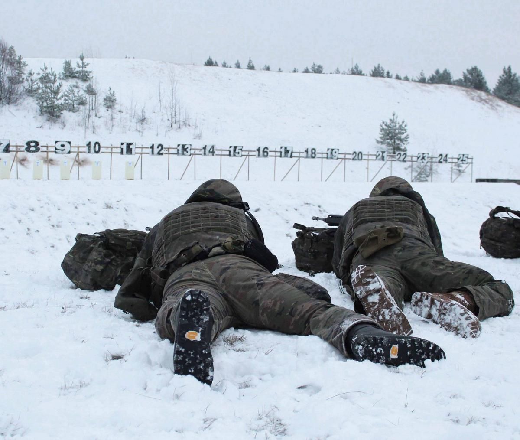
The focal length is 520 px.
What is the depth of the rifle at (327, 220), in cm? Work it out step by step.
Edges: (311, 217), (342, 218)
Real size ≈ 36.1 cm
Size in pixels = √((342 - 311)² + (218 - 217)²) = 31 px
Depth = focal length · real size / size in pixels = 520 · 36.1 / 31 = 605.5 cm
